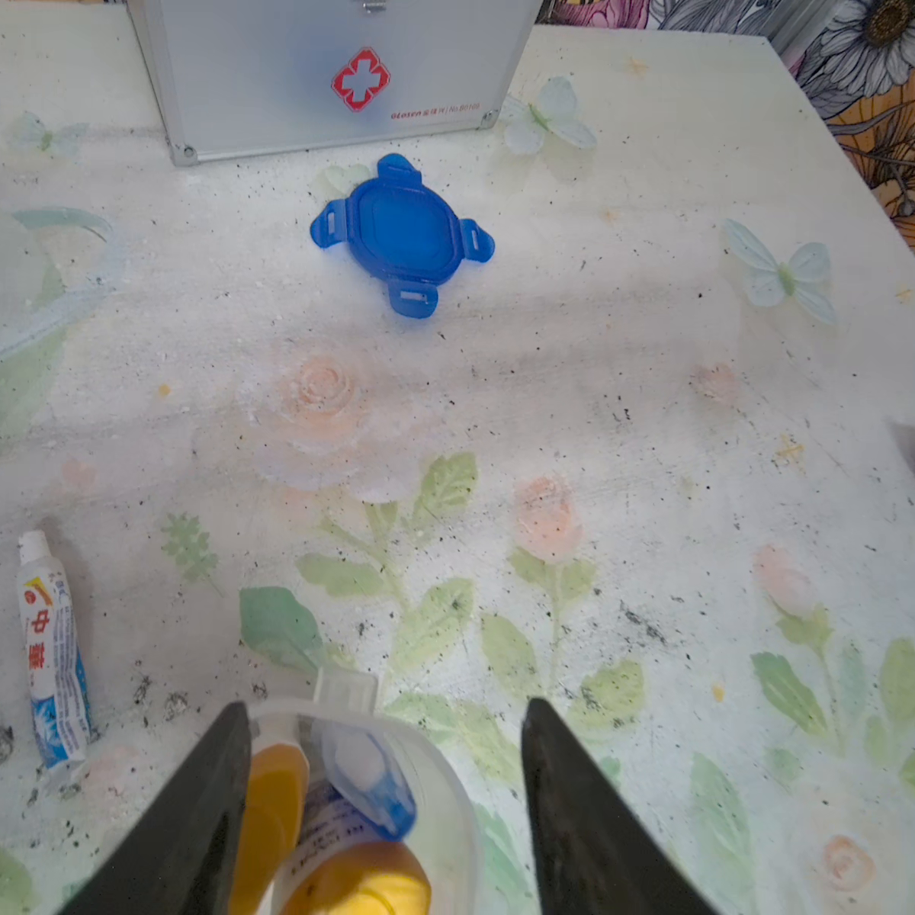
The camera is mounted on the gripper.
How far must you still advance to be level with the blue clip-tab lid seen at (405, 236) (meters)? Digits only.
0.31
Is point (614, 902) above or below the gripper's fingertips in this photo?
below
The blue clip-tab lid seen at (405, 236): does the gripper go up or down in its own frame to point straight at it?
up
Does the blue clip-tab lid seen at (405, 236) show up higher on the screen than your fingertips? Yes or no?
yes
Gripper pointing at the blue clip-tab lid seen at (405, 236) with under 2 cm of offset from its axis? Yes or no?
no
